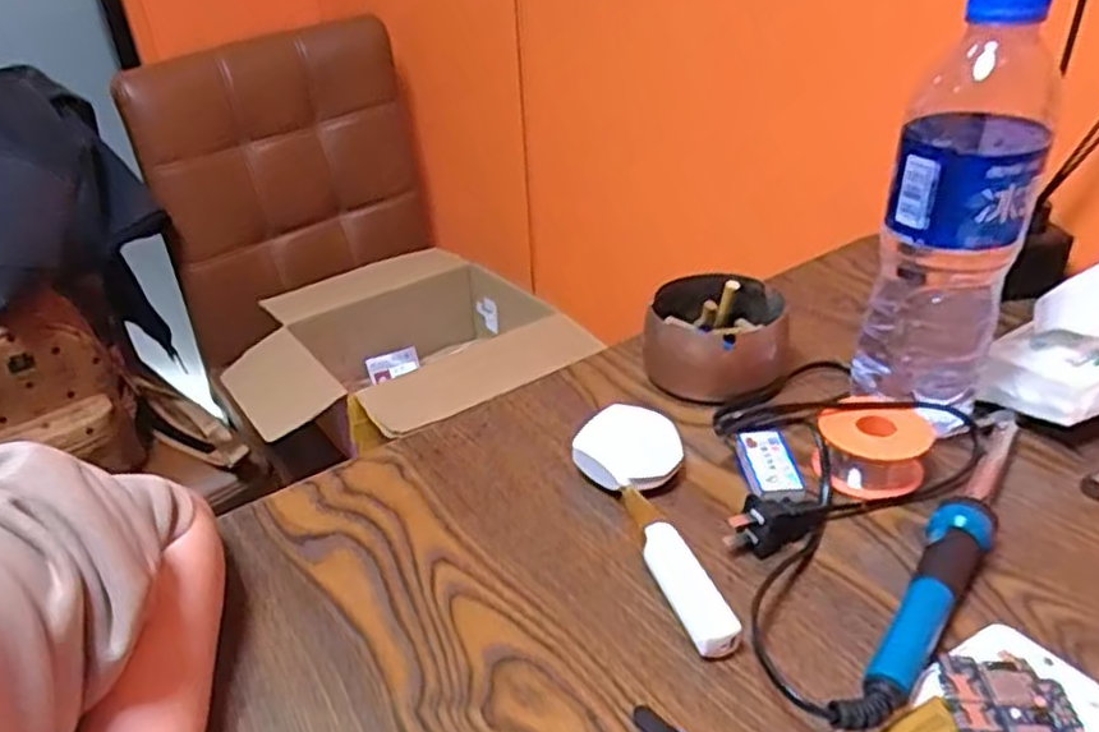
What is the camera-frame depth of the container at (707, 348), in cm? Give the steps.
Edge pixels: (642, 339), (790, 339)
Actual size across the view ≈ 9.5 cm
Size in the image = 790 - 642 = 148 px
Focal length ≈ 840 px
Depth = focal length · actual size / size in the image = 840 · 9.5 / 148 = 53.9 cm
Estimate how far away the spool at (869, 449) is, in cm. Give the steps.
Edge pixels: (819, 434), (935, 434)
Actual size across the view ≈ 6.3 cm
Size in the image = 935 - 819 = 116 px
Depth = focal length · actual size / size in the image = 840 · 6.3 / 116 = 45.6 cm
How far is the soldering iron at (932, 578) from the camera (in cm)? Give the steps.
Edge pixels: (1017, 424), (849, 731)
Actual size across the view ≈ 16.2 cm
Size in the image = √((1017 - 849)² + (731 - 424)²) = 350 px
Depth = focal length · actual size / size in the image = 840 · 16.2 / 350 = 38.9 cm
